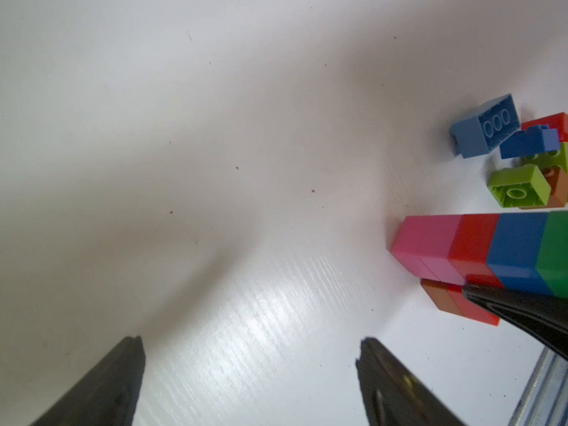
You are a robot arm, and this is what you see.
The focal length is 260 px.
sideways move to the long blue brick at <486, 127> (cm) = right: 20.0
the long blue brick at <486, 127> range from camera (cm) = 22.1
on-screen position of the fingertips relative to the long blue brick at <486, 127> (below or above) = below
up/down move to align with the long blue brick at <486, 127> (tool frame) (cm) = up: 4.2
